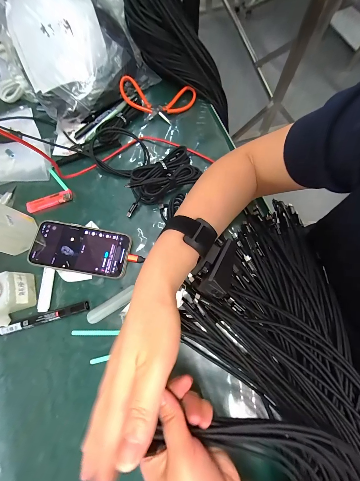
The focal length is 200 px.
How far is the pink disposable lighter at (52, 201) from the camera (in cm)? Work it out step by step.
Edge pixels: (26, 209), (72, 194)
Actual size across the line of sight ≈ 8.7 cm
Size in the image = sqrt((72 - 26)^2 + (209 - 194)^2) = 48 px
Distance = focal length * actual size / size in the image = 200 * 8.7 / 48 = 36.2 cm
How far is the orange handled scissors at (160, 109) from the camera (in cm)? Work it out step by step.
Edge pixels: (119, 88), (195, 101)
Actual size across the line of sight ≈ 14.9 cm
Size in the image = sqrt((195 - 119)^2 + (101 - 88)^2) = 77 px
Distance = focal length * actual size / size in the image = 200 * 14.9 / 77 = 38.7 cm
